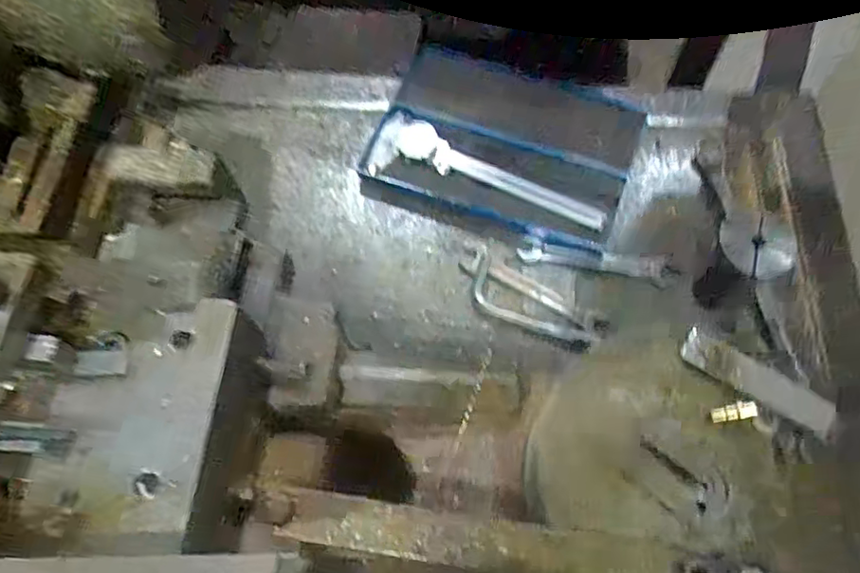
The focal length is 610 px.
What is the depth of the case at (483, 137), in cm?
59.3
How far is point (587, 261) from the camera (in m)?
0.549
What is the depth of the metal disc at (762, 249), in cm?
47.0
